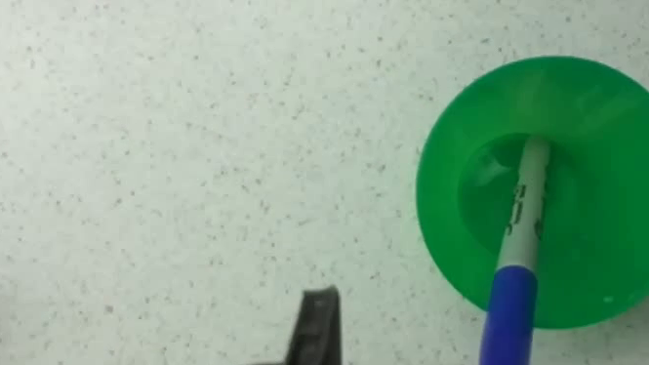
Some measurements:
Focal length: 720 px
- Which is the far one, the cup at pixel (629, 197) or the surface at (386, 122)?
- the surface at (386, 122)
- Looking at this photo, what's the depth of the marker at pixel (508, 342)?
- around 17.8 cm
- How far from the camera would you say the surface at (339, 15) is?
- around 29.0 cm
